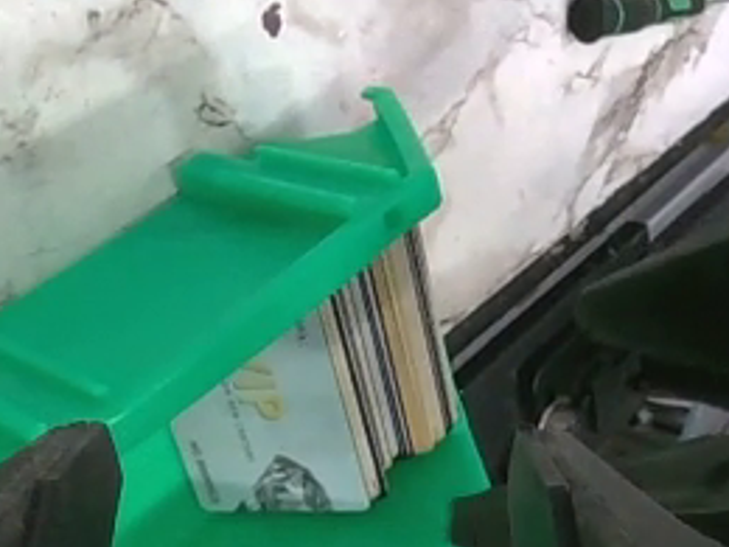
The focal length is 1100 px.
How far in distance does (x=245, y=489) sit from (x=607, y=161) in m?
0.235

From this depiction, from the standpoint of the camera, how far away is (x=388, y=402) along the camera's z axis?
1.045ft

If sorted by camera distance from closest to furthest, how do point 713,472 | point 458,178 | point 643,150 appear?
point 713,472 < point 458,178 < point 643,150

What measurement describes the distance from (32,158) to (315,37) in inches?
4.00

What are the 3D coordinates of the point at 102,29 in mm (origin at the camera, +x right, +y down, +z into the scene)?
(-66, -62, 280)

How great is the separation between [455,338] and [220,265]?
182 mm

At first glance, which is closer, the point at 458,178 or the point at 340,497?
the point at 340,497

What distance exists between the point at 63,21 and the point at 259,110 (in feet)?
0.231

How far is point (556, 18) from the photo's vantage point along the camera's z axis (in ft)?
1.404

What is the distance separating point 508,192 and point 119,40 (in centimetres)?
18.9

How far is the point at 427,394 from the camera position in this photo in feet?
1.086

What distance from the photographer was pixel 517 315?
17.78 inches

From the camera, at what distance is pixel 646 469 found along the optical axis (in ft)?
0.663

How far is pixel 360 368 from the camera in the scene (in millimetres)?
306

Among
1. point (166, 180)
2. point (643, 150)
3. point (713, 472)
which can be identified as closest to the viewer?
point (713, 472)

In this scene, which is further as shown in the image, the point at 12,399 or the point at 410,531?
the point at 410,531

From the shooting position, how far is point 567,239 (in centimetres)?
47.0

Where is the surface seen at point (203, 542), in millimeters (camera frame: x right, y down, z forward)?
(-49, 82, 330)

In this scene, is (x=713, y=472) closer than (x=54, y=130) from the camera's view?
Yes

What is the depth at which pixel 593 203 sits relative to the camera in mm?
479

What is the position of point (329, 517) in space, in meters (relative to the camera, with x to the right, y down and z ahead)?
(-0.010, 0.073, 0.327)

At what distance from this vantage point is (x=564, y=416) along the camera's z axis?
0.477 metres

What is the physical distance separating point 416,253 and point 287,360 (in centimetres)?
4.8
